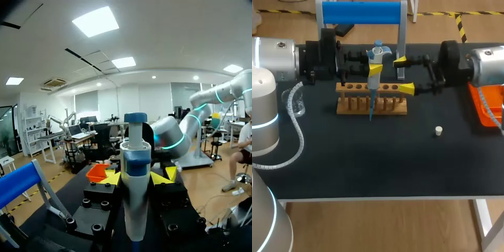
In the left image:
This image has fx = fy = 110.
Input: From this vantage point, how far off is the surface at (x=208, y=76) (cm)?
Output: 320.1 cm from the camera.
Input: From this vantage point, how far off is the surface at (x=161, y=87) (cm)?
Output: 489.8 cm from the camera.
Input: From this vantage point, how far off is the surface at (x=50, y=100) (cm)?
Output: 448.7 cm from the camera.
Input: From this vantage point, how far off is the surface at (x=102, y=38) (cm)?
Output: 159.4 cm from the camera.
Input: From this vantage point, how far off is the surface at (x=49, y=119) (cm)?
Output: 229.8 cm from the camera.
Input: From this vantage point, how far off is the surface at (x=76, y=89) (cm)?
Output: 479.7 cm from the camera.
